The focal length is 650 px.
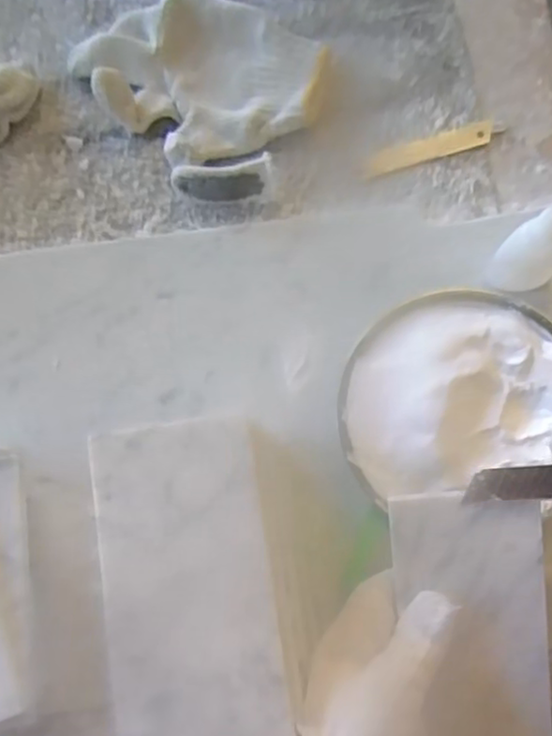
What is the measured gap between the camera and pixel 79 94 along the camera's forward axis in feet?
1.703

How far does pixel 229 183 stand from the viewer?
466 millimetres

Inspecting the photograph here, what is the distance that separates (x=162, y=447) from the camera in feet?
1.024

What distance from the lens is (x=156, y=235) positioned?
1.579ft

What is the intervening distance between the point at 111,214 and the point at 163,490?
0.837ft

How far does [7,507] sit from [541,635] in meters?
0.311

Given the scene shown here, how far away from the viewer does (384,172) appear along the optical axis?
1.577ft

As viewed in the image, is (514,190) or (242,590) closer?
(242,590)

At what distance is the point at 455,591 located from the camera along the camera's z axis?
0.316 meters

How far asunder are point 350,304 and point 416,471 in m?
0.131

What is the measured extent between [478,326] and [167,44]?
0.308 m

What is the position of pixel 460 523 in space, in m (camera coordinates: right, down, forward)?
(0.095, 0.080, 0.317)

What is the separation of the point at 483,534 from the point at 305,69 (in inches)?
14.09

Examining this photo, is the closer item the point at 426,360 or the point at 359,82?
the point at 426,360

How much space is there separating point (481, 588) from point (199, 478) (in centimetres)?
15.4

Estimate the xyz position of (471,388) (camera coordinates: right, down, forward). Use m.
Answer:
(0.115, 0.013, 0.371)

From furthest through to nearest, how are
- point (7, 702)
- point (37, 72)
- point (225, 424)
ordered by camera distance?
point (37, 72) > point (7, 702) > point (225, 424)

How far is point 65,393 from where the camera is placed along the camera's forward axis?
0.445 m

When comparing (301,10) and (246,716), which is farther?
(301,10)

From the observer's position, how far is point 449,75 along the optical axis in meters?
0.500

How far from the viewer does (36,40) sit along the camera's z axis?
53.8 centimetres

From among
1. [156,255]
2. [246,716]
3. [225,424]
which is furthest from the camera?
[156,255]

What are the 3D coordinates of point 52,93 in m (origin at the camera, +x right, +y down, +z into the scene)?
(-0.160, -0.195, 0.522)
